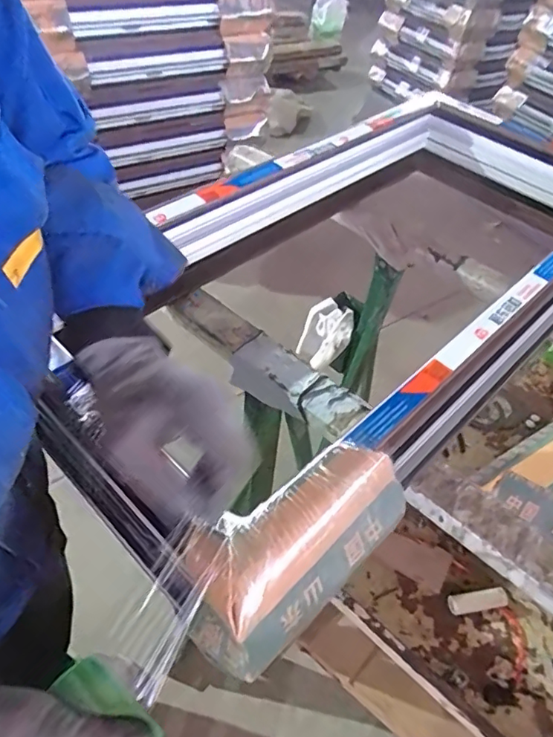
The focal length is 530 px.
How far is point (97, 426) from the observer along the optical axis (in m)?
0.466

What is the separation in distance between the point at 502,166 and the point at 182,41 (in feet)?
5.365

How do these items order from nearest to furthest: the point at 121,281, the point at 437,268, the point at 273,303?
the point at 121,281 → the point at 437,268 → the point at 273,303

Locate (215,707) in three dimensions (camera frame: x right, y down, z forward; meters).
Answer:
(-0.131, 0.731, 1.135)

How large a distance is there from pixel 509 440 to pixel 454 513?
1.391 feet

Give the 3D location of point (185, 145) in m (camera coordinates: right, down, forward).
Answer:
(-0.395, -0.968, 2.283)

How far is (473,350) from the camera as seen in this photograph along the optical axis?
581 millimetres

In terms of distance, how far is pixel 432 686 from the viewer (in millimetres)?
660

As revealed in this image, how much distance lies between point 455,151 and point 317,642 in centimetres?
100.4

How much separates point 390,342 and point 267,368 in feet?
4.323

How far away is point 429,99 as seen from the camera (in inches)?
41.49

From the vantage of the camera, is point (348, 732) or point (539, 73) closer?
point (348, 732)

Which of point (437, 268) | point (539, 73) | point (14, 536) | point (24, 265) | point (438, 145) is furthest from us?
point (539, 73)

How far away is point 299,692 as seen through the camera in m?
1.164

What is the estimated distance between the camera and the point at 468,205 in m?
2.591

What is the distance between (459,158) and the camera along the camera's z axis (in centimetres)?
107.6

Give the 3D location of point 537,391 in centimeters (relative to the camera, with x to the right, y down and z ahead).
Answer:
(52.3, 4.6, 105.8)

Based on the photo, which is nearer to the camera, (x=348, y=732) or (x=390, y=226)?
(x=390, y=226)

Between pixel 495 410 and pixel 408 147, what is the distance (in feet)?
1.862

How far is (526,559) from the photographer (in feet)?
1.864

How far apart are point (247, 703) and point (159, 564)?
0.893 meters

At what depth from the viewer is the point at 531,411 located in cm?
100.6

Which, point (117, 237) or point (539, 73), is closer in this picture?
point (117, 237)
